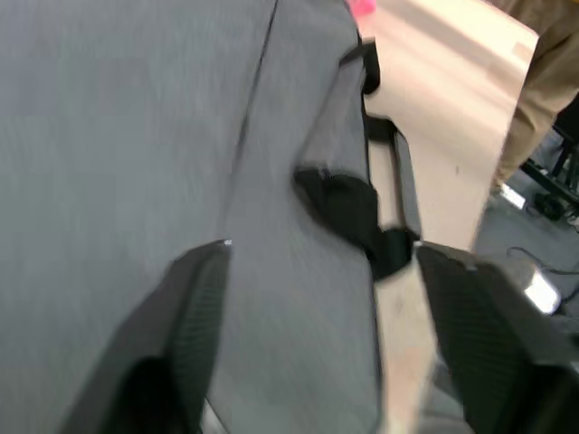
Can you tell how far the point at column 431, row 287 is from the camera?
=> 9.2 centimeters
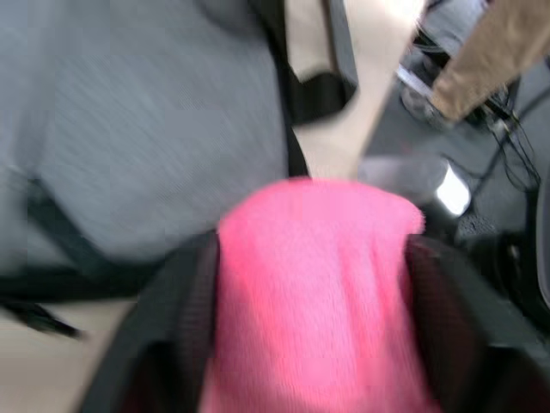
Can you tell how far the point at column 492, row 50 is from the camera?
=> 97.1 centimeters
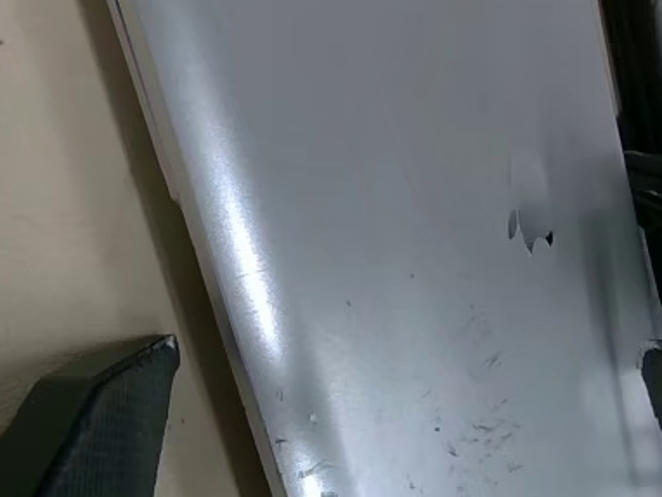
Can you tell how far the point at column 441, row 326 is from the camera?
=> 13.1 centimeters
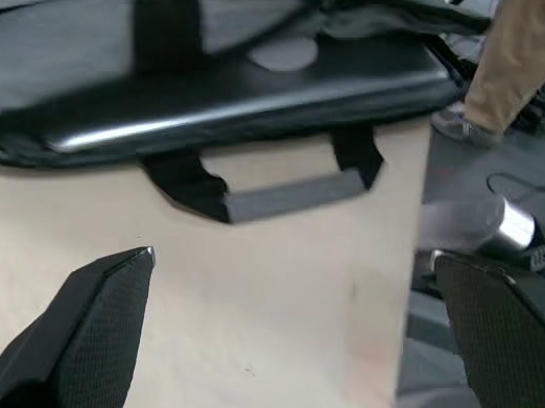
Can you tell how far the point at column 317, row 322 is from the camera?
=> 21.1 centimeters
